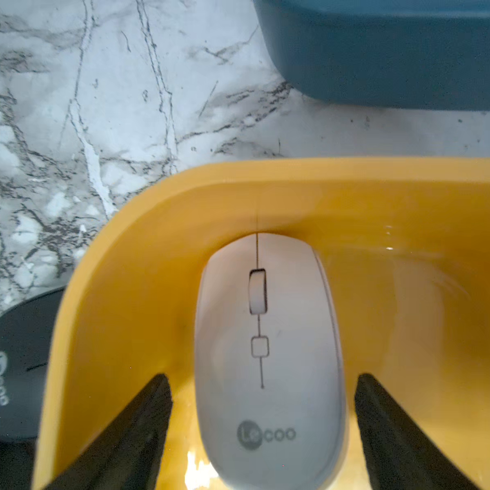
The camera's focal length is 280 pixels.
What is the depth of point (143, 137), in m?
0.157
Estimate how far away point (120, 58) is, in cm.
16.7
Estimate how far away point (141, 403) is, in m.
0.079
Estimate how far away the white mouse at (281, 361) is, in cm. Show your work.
True size ≈ 5.4 cm
Edges: (194, 366), (341, 358)
Apparent size = sqrt((341 - 194)^2 + (366 - 358)^2) = 147 px
Depth = focal length * true size / apparent size = 280 * 5.4 / 147 = 10.3 cm
